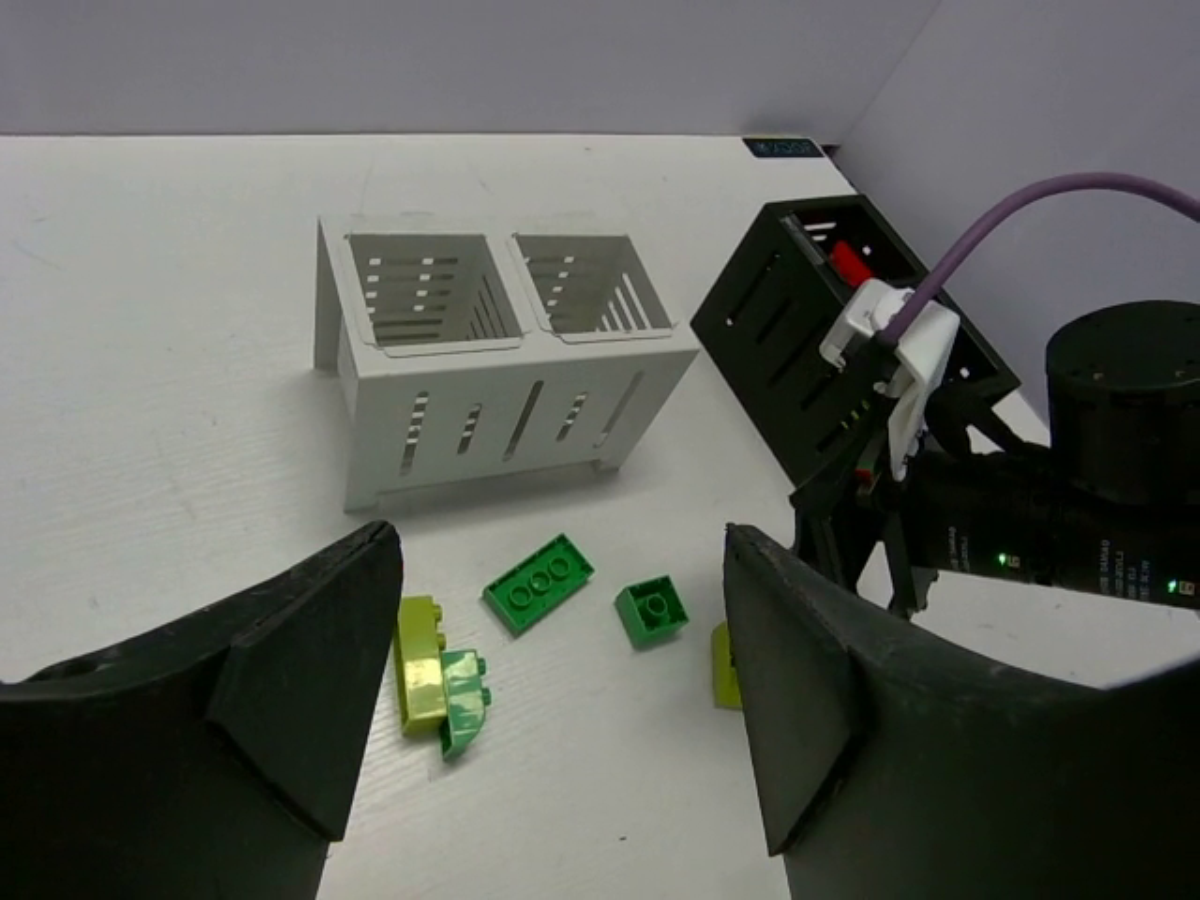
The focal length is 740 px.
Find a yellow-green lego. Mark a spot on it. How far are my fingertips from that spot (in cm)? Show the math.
Where the fingertips would meet: at (559, 540), depth ≈ 14.9 cm
Yellow-green lego: at (419, 642), depth ≈ 37.8 cm
Forward = object depth - fingertip depth = 37.8 - 14.9 = 22.9 cm
Right of the fingertips ≈ -8.0 cm
Down from the fingertips ≈ 7.8 cm
Distance = √(forward² + right² + down²) = √(22.9² + (-8.0)² + 7.8²) = 25.5 cm
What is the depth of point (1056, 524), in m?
0.296
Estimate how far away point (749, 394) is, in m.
0.576
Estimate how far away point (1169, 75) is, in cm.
61.8
